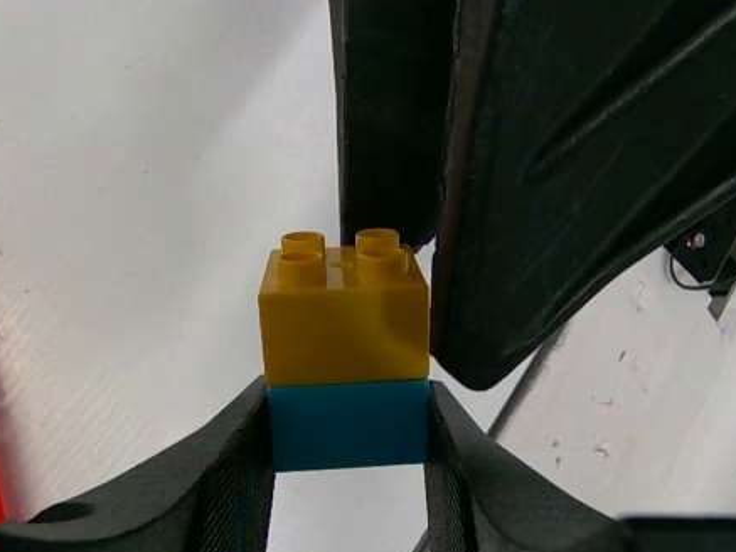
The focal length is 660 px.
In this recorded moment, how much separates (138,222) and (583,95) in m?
0.296

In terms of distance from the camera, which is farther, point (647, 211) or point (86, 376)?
point (86, 376)

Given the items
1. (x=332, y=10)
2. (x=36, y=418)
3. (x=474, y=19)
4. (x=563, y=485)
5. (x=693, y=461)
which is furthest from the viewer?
(x=693, y=461)

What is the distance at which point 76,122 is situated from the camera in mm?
342

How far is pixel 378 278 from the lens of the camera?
0.123m

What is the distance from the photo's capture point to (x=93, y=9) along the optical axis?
349 millimetres

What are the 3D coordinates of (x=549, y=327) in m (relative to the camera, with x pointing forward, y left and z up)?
(0.105, -0.029, -0.008)

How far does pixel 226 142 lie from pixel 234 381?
0.131 meters

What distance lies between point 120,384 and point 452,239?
0.934 feet

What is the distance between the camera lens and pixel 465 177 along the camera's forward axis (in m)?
0.094

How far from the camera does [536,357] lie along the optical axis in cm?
42.5

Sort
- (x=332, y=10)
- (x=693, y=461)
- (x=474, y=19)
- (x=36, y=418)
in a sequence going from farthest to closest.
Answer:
1. (x=693, y=461)
2. (x=36, y=418)
3. (x=332, y=10)
4. (x=474, y=19)

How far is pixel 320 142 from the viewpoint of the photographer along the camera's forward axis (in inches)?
15.22

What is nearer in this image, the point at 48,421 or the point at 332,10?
the point at 332,10

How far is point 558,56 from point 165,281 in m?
0.295

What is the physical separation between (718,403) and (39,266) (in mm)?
470

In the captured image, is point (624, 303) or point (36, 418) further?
point (624, 303)

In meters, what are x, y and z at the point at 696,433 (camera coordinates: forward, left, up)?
(0.478, -0.244, -0.117)

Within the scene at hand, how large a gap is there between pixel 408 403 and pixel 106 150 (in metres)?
0.276

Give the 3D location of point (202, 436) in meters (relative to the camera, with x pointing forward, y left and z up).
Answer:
(0.106, 0.027, -0.026)

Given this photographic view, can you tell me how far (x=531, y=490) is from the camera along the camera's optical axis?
8.4cm

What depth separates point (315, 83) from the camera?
1.275 ft

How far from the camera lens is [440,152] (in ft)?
0.493
